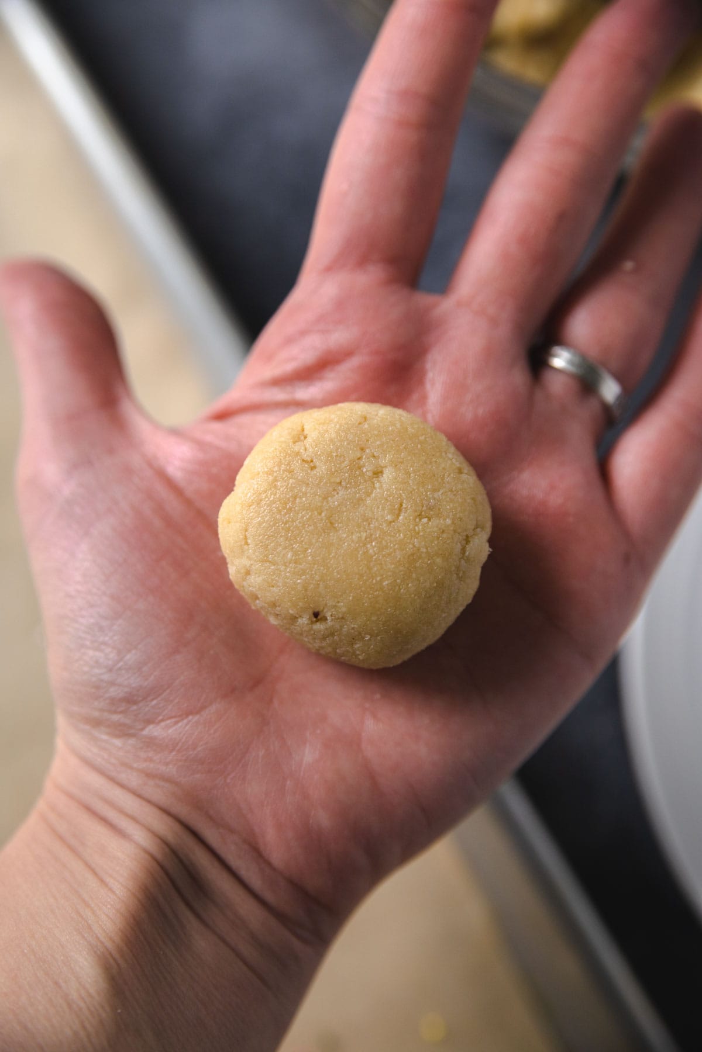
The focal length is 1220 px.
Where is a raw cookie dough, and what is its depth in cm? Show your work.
Pixel: (355, 532)
Endpoints: (242, 469), (474, 594)
Size in the image = sqrt((474 - 242)^2 + (594 - 469)^2) = 264 px
Physical size ≈ 3.9 cm
Distance from the camera = focal length * physical size / size in the image = 1220 * 3.9 / 264 = 18.0 cm
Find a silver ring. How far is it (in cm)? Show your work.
Pixel: (586, 376)
Endpoints: (545, 346), (625, 405)
Size in the image = sqrt((625 - 545)^2 + (405 - 346)^2) = 99 px
Physical size ≈ 1.7 cm
Distance from the camera = focal length * physical size / size in the image = 1220 * 1.7 / 99 = 20.9 cm
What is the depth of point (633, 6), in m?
0.219
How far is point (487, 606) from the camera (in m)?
0.198
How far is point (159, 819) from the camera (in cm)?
18.6
